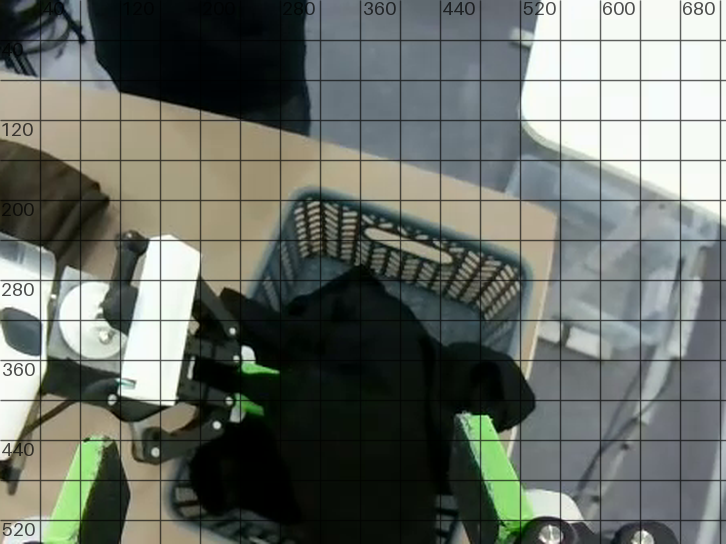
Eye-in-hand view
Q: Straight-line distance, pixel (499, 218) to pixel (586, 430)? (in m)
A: About 1.06 meters
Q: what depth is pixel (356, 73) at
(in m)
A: About 1.83 meters
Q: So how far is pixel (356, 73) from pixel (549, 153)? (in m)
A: About 0.67 meters
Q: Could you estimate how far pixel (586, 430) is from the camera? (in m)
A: About 1.48 meters
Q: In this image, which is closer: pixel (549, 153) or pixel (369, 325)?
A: Pixel (369, 325)
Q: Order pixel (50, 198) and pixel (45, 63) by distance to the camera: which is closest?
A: Pixel (50, 198)
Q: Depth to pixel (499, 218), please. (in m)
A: About 0.65 meters
